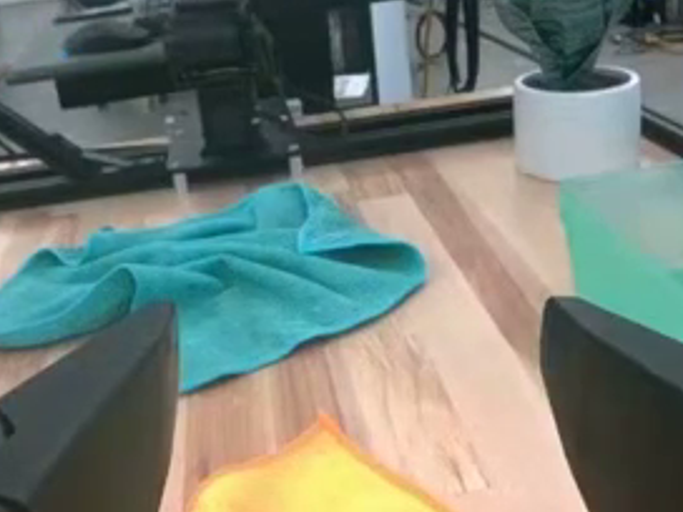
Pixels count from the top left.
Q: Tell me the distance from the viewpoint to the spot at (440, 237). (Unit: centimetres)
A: Around 58.8 centimetres
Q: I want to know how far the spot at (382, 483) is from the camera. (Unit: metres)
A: Around 0.348 metres
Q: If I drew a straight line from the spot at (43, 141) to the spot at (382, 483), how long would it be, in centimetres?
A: Around 51.0 centimetres
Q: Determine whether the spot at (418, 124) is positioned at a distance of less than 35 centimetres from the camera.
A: No
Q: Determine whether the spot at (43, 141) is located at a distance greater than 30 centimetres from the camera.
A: Yes
